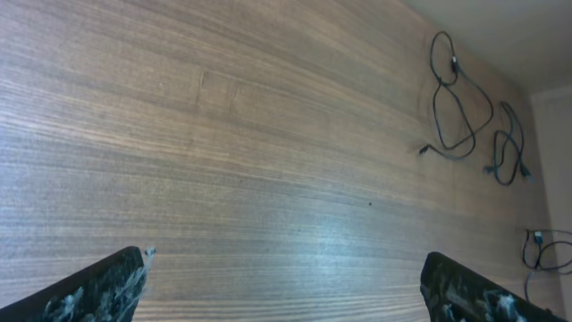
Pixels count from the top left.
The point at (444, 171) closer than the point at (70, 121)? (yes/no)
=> no
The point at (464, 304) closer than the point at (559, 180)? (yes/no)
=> yes
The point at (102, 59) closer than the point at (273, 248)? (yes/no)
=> yes
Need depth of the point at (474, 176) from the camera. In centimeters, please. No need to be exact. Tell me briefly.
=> Approximately 58 cm.
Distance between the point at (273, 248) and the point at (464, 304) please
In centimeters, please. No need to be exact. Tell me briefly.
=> approx 25 cm
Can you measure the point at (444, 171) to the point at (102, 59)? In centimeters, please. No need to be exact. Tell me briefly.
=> Somewhere around 53 cm.
